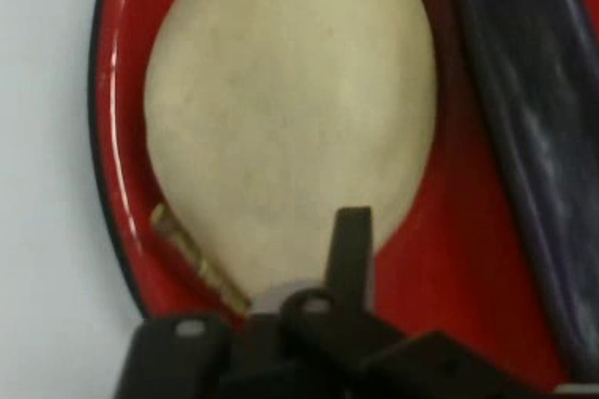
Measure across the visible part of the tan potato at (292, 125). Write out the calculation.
Physical span ≈ 7.1 cm
Opposite edges: (145, 125), (435, 125)
Apparent span = 435 - 145 = 290 px
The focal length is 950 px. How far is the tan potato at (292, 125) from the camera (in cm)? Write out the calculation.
Distance from the camera = focal length × physical span / apparent span = 950 × 7.1 / 290 = 23.3 cm
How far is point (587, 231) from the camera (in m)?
0.240
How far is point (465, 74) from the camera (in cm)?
26.8
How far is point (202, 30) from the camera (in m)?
0.221
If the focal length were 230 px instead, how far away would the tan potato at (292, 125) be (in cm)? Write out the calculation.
Distance from the camera = focal length × physical span / apparent span = 230 × 7.1 / 290 = 5.6 cm
